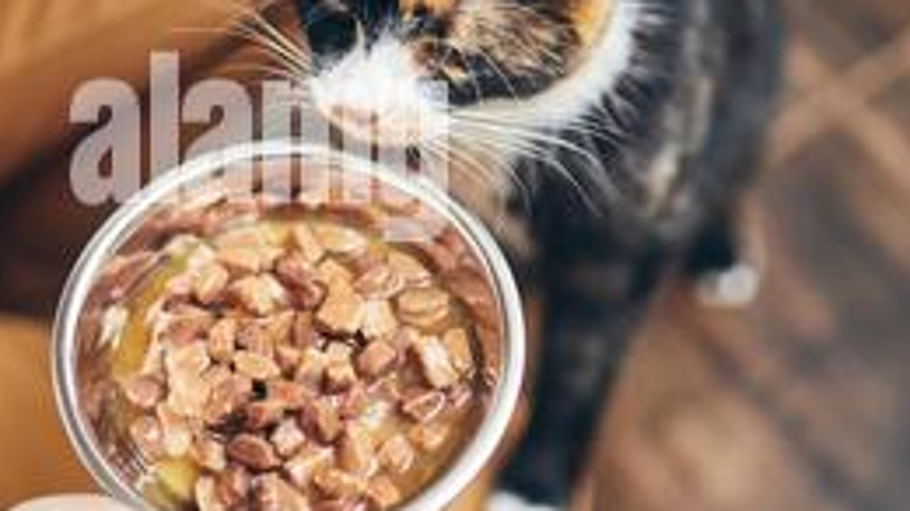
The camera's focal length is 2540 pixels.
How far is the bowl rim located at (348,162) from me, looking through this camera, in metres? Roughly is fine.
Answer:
0.70 metres
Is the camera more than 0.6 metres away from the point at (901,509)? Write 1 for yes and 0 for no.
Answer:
1
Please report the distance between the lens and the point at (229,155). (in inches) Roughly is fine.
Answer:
28 inches
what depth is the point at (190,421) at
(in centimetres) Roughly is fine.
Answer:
67 centimetres
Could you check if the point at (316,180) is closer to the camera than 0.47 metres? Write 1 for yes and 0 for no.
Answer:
0
